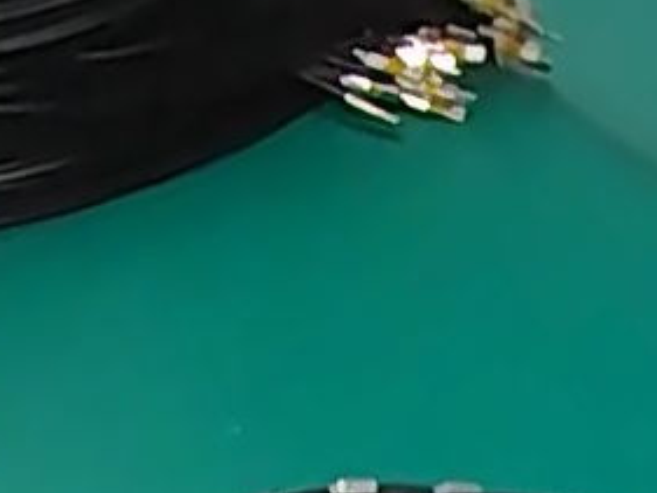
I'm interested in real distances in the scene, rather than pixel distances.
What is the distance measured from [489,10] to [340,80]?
0.11 meters

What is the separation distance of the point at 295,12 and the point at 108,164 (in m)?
0.13

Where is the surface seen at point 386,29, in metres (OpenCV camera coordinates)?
(0.033, -0.122, 0.826)

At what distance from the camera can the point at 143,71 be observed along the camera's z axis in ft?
2.40

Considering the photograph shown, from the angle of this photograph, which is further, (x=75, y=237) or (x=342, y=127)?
(x=342, y=127)

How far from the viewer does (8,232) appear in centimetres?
70.5

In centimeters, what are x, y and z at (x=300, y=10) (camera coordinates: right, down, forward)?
(-1.5, -12.6, 78.5)

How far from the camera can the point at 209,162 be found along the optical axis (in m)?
0.78

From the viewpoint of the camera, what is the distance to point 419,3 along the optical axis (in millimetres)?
823

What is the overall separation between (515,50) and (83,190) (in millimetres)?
278

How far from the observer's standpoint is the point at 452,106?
0.83m

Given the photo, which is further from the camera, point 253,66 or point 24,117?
point 253,66

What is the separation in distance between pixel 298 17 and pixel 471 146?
14.0cm

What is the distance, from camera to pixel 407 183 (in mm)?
863

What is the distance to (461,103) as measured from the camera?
0.83 metres

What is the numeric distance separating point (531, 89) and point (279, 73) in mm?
161

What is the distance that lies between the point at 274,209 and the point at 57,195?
0.15 m

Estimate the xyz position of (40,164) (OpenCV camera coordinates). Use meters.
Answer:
(-0.138, -0.039, 0.699)

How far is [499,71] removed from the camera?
0.85 metres

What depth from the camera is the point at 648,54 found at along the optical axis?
1030mm
